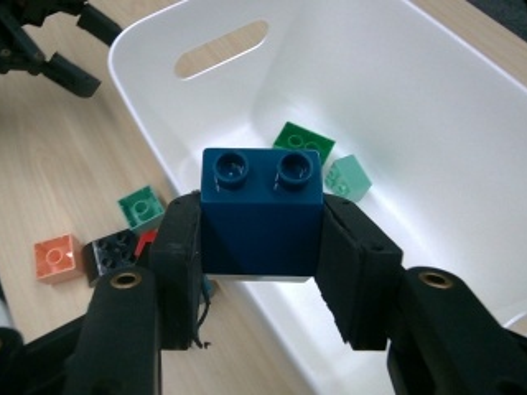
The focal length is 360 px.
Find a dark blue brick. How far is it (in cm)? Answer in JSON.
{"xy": [262, 216], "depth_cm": 9.5}
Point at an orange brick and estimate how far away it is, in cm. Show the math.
Location: (56, 255)
Edges: (36, 260), (82, 257)
Size in the image = √((82 - 36)² + (260 - 257)²) = 46 px
Physical size ≈ 3.6 cm
Distance = focal length × physical size / size in the image = 360 × 3.6 / 46 = 28.2 cm
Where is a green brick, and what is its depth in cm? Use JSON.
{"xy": [303, 140], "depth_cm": 32.5}
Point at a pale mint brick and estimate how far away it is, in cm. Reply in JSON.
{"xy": [348, 178], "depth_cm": 29.2}
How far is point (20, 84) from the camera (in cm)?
39.9
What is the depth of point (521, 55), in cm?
40.1
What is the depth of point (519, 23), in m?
1.368
